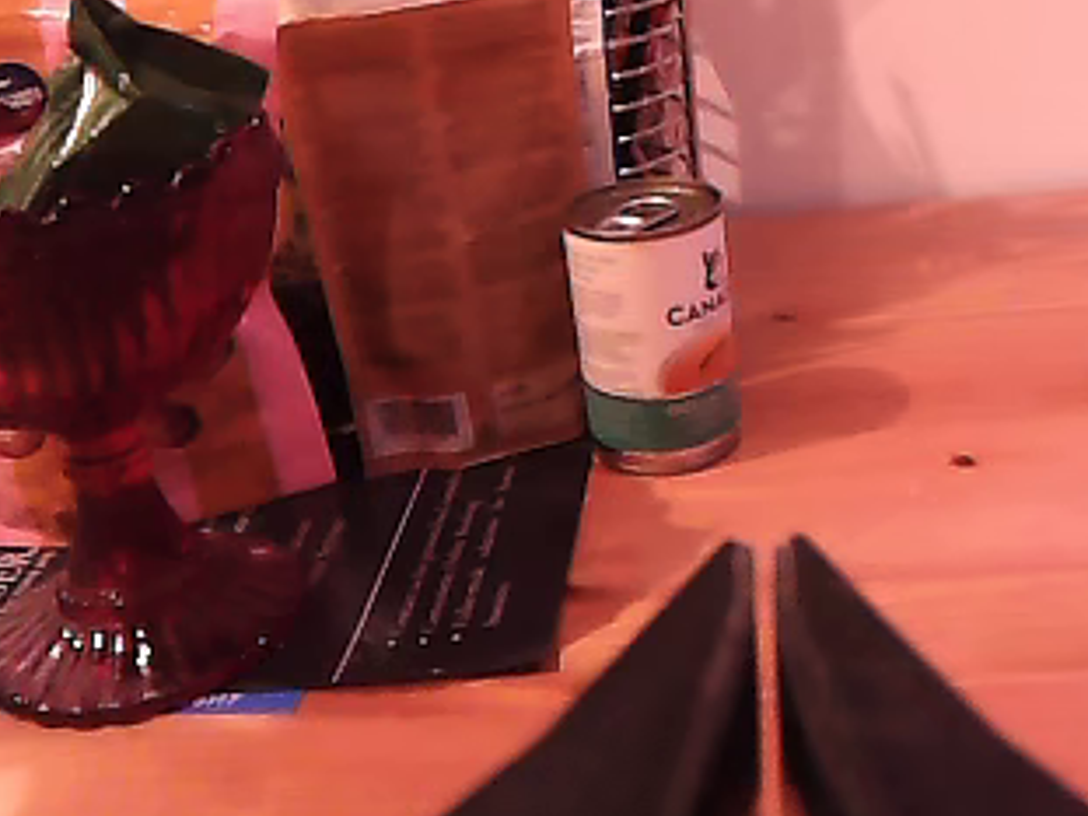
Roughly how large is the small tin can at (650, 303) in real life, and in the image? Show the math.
Real size ≈ 10.1 cm
Endpoints: (639, 179), (667, 472)
Size in pixels = √((667 − 639)² + (472 − 179)²) = 294 px
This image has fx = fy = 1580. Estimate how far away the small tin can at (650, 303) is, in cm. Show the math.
Distance = focal length × real size ÷ size in pixels = 1580 × 10.1 ÷ 294 = 54.3 cm
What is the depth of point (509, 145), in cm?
51.4
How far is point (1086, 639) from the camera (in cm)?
43.4
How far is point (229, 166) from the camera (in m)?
0.40
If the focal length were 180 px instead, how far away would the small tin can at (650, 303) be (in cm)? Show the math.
Distance = focal length × real size ÷ size in pixels = 180 × 10.1 ÷ 294 = 6.2 cm
